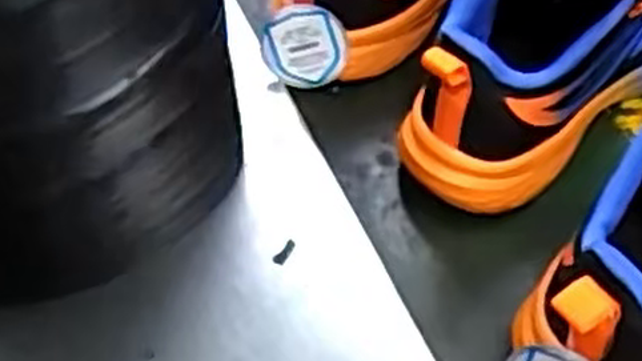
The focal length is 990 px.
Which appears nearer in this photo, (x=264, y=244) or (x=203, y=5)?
(x=203, y=5)

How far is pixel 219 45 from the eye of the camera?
437mm

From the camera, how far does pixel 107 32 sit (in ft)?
1.24

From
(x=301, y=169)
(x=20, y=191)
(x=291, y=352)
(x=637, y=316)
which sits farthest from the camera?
(x=301, y=169)

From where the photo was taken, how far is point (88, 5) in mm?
363

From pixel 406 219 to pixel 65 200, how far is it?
17.9 centimetres

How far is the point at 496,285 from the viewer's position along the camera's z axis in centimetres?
50.1

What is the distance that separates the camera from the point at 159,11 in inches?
15.26

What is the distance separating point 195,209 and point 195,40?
10.9 cm

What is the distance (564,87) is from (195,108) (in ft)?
0.57

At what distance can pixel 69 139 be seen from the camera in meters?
0.41

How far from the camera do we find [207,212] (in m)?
0.50

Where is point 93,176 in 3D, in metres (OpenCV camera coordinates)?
(-0.100, -0.002, 0.433)

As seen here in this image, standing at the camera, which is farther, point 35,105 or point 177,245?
point 177,245

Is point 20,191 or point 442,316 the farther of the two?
point 442,316

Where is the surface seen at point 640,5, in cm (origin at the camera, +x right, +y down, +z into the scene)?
(14.7, -8.0, 45.0)

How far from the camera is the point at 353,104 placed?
0.56 metres

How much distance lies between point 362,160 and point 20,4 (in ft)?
0.77

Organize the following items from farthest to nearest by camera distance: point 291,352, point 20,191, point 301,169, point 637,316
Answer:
point 301,169, point 291,352, point 20,191, point 637,316

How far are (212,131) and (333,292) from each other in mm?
97

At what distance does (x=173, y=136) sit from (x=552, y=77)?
177mm

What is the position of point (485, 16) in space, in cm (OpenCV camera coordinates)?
(8.4, -8.4, 50.1)

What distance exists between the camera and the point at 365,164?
53.7 centimetres
